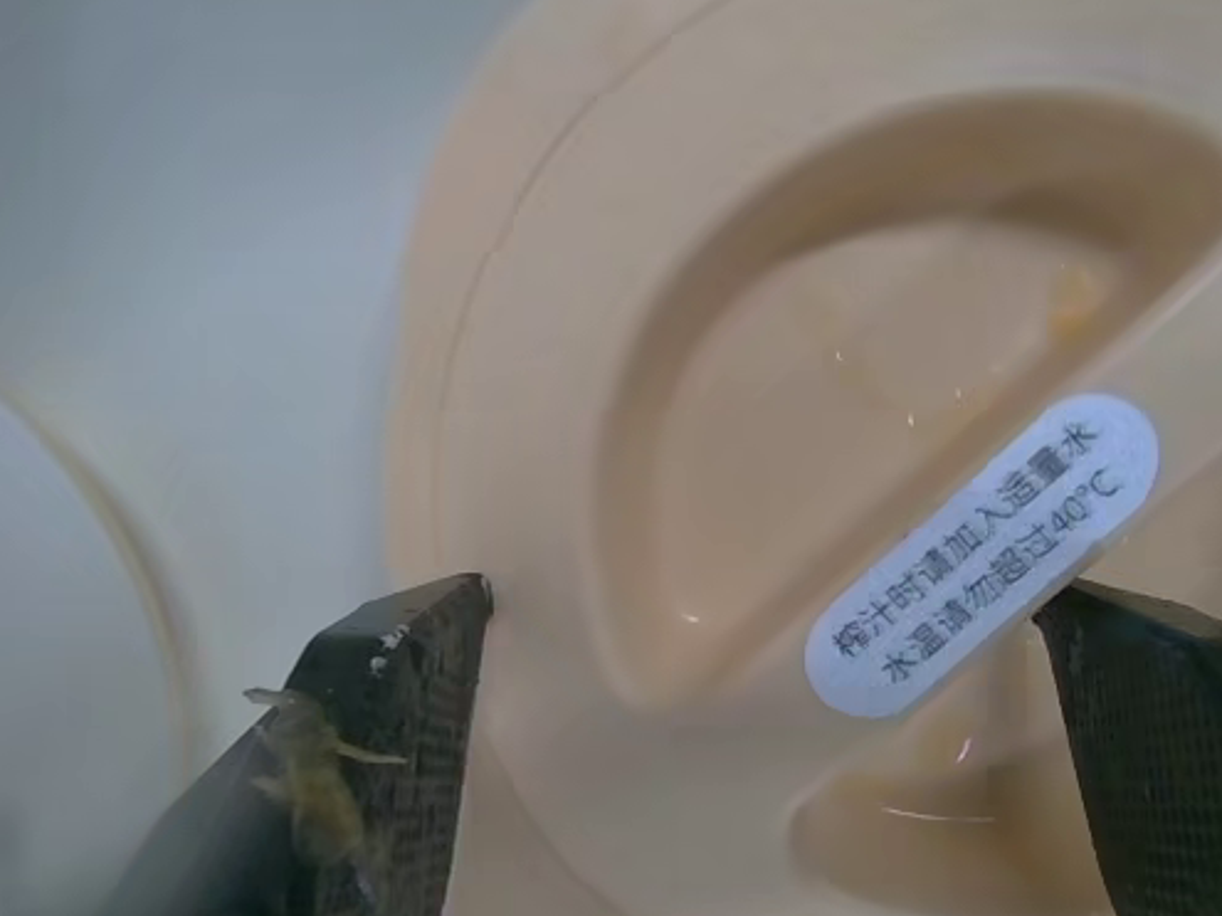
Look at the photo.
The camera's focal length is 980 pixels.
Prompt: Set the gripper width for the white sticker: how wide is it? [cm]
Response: Best guess: 1.2 centimeters.

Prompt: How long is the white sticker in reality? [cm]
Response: I make the white sticker about 3.7 centimeters.

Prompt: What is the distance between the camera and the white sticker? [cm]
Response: About 8.2 centimeters.

